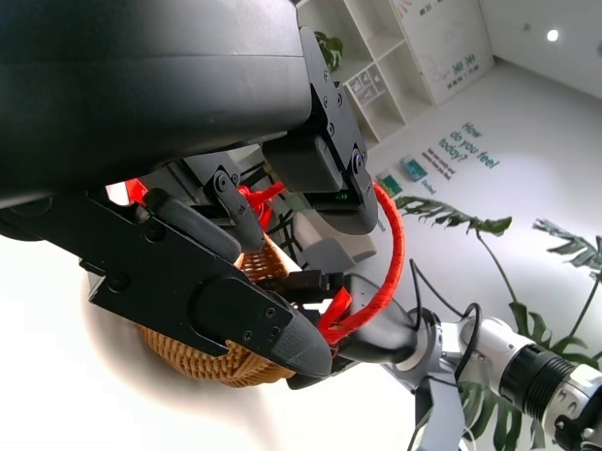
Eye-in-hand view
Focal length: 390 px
- At what distance from the camera does point (323, 387) appear?
A) 40 cm B) 58 cm
- B
- Depth reading at point (362, 117)?
A) 615 cm B) 1226 cm C) 436 cm D) 869 cm
- C
- Please identify which of point (332, 12) and point (299, 230) is nearest the camera.
A) point (299, 230) B) point (332, 12)
- A
- What's the camera's distance to point (537, 396)?
A) 15 cm B) 24 cm C) 56 cm D) 36 cm
- D
